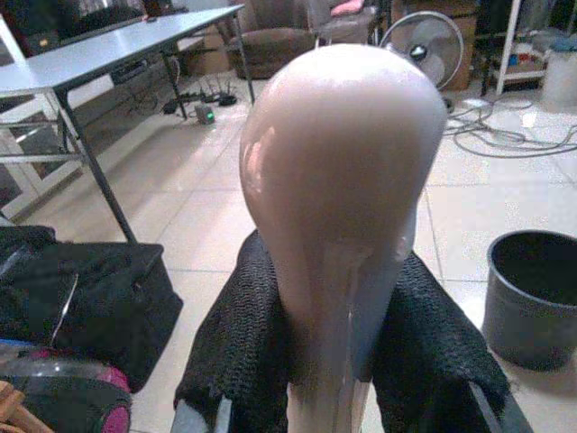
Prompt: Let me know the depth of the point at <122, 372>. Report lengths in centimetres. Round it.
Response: Around 85 centimetres

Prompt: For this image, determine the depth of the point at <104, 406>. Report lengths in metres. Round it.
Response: Around 0.76 metres

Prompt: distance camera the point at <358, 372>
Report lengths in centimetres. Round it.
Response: Around 7 centimetres

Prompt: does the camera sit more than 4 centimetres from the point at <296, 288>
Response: Yes

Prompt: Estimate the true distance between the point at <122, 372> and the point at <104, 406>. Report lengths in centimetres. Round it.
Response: Around 10 centimetres

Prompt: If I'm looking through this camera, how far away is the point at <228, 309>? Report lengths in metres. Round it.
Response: Around 0.07 metres

